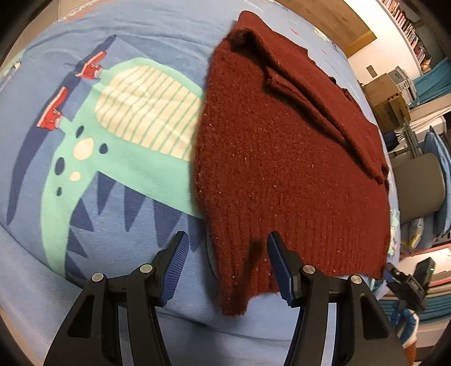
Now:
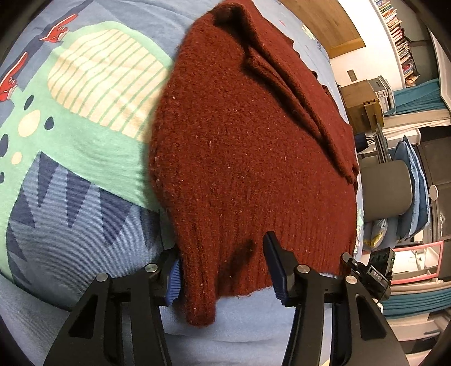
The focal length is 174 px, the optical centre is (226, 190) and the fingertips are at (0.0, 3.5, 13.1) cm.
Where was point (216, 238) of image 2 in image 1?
[256, 239]
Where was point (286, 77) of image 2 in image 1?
[305, 90]
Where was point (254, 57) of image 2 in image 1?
[273, 77]
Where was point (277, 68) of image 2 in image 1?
[295, 83]
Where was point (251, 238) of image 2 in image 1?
[286, 238]
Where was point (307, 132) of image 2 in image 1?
[331, 139]
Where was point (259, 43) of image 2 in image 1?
[274, 62]
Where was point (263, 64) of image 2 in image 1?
[281, 82]
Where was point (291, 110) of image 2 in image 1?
[313, 121]
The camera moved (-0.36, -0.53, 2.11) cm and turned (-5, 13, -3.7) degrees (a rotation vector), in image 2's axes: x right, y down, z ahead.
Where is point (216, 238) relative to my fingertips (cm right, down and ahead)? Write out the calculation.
Match in image 1: (256, 239)
Lens distortion: too large to triangulate
Estimated depth ≈ 11.2 cm
Right of the camera = (x - centre x) × depth / focal length = (216 - 226) × 11.2 / 174 = -0.6 cm
Down from the camera = (y - centre y) × depth / focal length = (238 - 190) × 11.2 / 174 = 3.1 cm
From the fingertips = (right, down, depth) - fingertips = (-0.6, 3.1, 11.2) - (0.0, 3.5, 13.1) = (-0.6, -0.4, -1.9) cm
Would closing now pinch that exact spot? yes
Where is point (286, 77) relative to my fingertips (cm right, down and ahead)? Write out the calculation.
Match in image 1: (305, 90)
Lens distortion: too large to triangulate
Estimated depth ≈ 16.5 cm
Right of the camera ≈ 7.2 cm
Down from the camera ≈ -13.4 cm
From the fingertips = (right, down, depth) - fingertips = (7.2, -13.4, 16.5) - (0.0, 3.5, 13.1) = (7.2, -16.9, 3.4) cm
Would closing now pinch that exact spot? no
